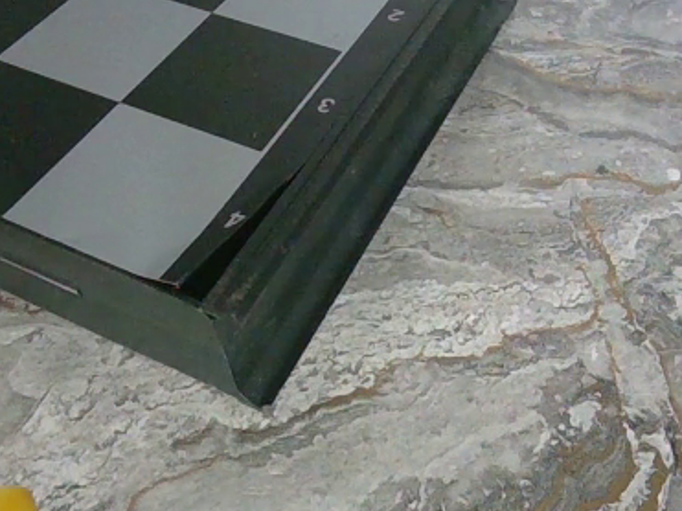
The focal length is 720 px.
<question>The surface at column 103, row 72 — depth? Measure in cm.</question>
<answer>Around 18.3 cm.</answer>
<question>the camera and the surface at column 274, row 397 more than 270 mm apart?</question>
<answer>No.</answer>
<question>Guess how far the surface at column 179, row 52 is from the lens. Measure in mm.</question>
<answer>I'd estimate 186 mm.</answer>
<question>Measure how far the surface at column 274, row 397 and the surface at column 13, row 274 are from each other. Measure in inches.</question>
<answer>Best guess: 2.8 in.</answer>
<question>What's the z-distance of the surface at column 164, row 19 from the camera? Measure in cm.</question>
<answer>Somewhere near 19.5 cm.</answer>
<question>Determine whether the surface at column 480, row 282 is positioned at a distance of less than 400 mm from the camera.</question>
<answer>Yes.</answer>
